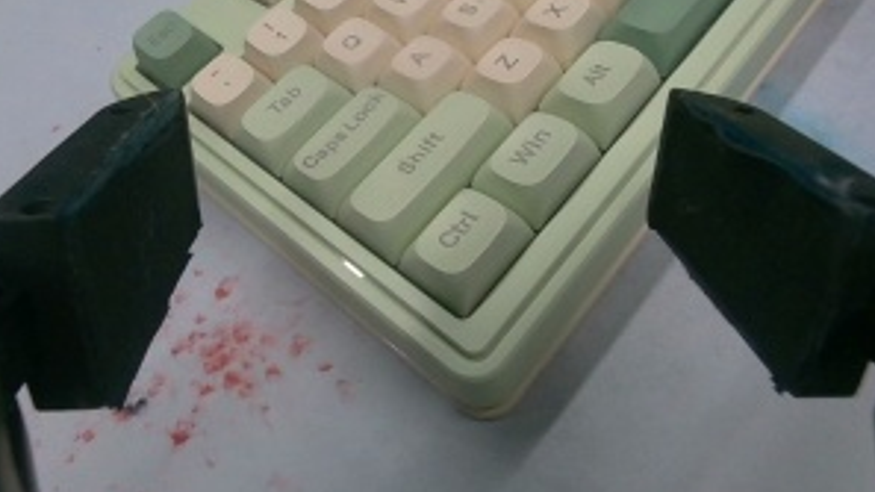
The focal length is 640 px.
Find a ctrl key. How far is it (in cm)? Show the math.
Location: (458, 257)
Endpoints: (431, 293), (500, 205)
Apparent size = √((500 − 431)² + (293 − 205)²) = 112 px
Physical size ≈ 2.2 cm
Depth = focal length × physical size / apparent size = 640 × 2.2 / 112 = 12.6 cm
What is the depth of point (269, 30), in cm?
16.6
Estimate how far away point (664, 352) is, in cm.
12.9
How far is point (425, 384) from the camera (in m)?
0.139
